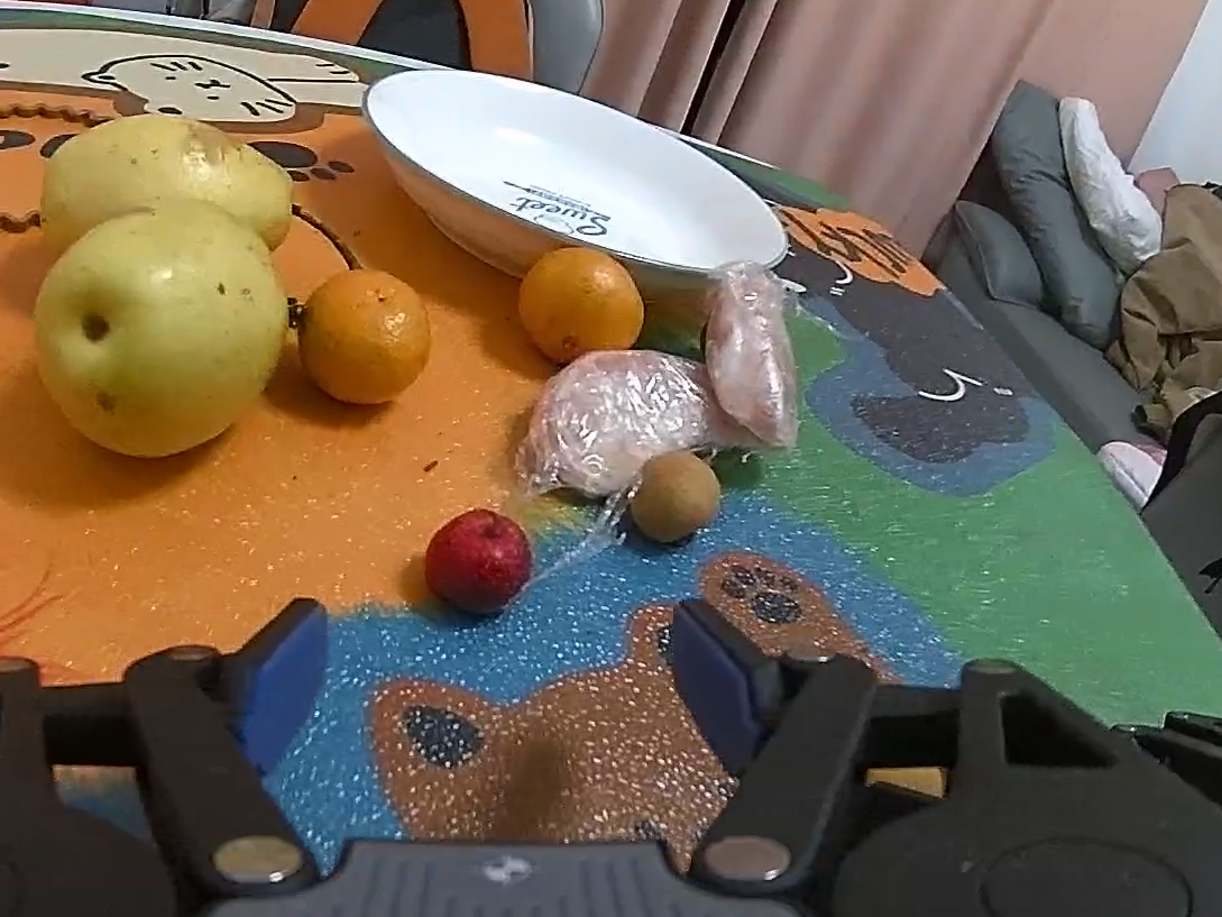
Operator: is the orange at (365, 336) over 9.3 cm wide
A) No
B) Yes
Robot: A
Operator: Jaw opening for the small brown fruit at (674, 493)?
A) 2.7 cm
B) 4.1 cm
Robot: A
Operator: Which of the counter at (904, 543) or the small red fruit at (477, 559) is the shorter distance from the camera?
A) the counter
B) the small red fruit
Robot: B
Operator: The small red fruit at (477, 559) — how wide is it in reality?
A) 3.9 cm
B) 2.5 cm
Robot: B
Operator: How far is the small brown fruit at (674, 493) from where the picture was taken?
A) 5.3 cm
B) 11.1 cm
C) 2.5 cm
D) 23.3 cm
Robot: D
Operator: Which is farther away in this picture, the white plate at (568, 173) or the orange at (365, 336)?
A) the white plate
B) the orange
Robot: A
